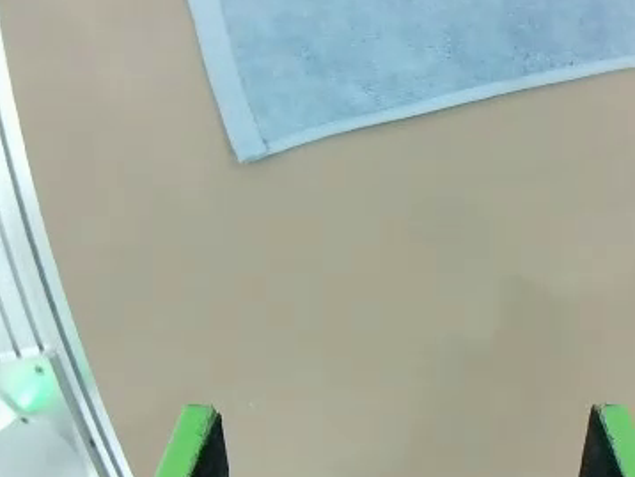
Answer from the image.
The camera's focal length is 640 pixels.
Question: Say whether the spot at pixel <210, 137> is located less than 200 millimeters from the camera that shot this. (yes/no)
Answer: No.

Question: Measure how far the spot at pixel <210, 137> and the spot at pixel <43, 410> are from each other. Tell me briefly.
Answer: Around 363 millimeters.

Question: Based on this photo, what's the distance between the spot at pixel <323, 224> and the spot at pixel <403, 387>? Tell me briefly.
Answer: About 115 millimeters.

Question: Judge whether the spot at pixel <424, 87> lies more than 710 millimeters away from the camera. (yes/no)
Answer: No.

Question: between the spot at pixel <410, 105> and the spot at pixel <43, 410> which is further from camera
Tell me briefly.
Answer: The spot at pixel <43, 410>, I'd say.

